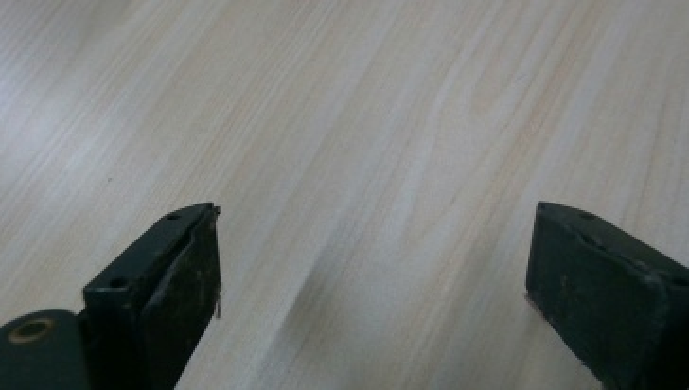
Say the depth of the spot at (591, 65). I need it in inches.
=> 5.0 in.
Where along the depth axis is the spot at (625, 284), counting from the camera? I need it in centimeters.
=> 6.6 cm.
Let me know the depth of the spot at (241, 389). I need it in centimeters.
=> 11.4 cm.
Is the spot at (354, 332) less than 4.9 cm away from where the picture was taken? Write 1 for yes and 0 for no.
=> 0
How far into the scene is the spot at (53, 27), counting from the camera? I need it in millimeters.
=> 217 mm.
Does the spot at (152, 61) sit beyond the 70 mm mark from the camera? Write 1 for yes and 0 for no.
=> 1
